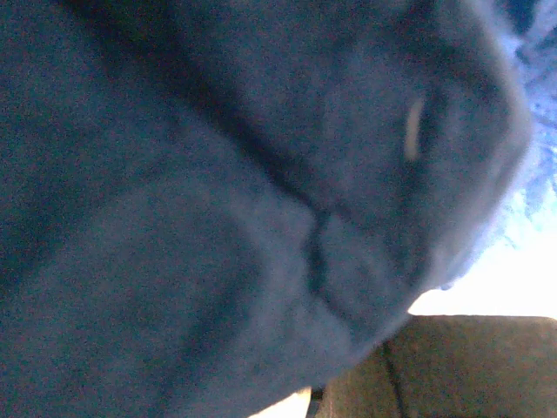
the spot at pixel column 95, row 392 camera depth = 0.030 m
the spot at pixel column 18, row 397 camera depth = 0.030 m
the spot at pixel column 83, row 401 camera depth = 0.029 m
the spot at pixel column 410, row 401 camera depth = 0.029 m
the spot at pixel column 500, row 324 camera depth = 0.034 m
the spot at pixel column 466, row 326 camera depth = 0.033 m
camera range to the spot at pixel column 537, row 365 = 0.031 m
